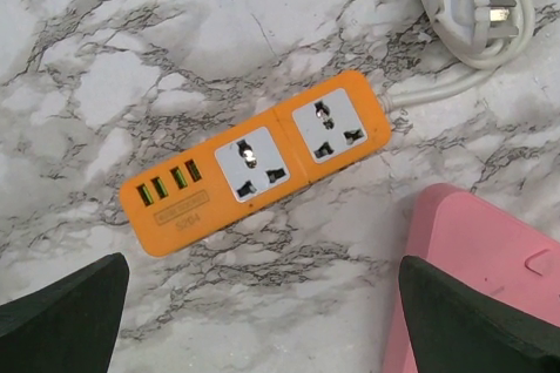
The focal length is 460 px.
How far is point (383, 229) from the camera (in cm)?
29.5
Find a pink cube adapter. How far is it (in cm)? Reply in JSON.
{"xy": [471, 239], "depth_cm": 24.9}
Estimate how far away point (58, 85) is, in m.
0.30
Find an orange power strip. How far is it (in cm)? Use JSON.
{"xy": [322, 130], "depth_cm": 26.4}
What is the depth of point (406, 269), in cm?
14.3
